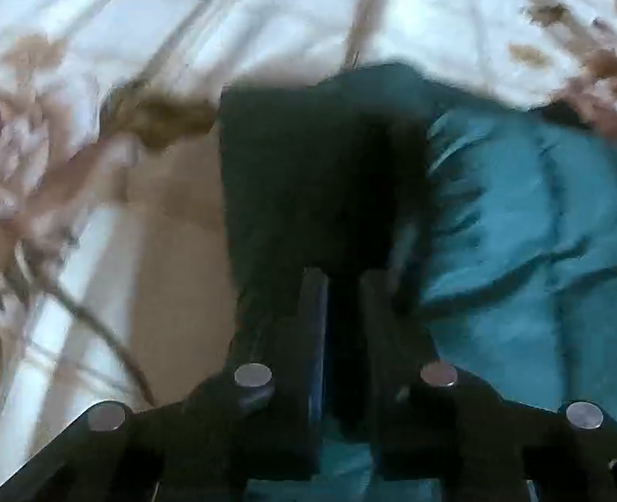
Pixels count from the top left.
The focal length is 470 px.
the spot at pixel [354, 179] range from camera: 6.6 in
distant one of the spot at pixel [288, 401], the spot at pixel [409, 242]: the spot at pixel [409, 242]
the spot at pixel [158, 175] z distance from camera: 9.1 in
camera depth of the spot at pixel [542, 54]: 13.9 in
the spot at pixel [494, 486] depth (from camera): 2.2 in
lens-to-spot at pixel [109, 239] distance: 8.2 in
